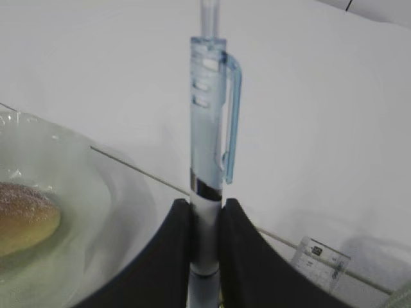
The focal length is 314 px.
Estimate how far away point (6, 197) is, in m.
0.257
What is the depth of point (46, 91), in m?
0.424
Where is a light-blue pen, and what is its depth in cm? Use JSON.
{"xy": [210, 155], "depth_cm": 10.2}
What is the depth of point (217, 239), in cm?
11.0
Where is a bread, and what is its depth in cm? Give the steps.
Location: (22, 219)
Edge pixels: (30, 188), (30, 247)
Span in the image = 247 - 188 = 59 px
True span ≈ 5.1 cm
Depth = focal length * true span / span in the image = 314 * 5.1 / 59 = 27.1 cm
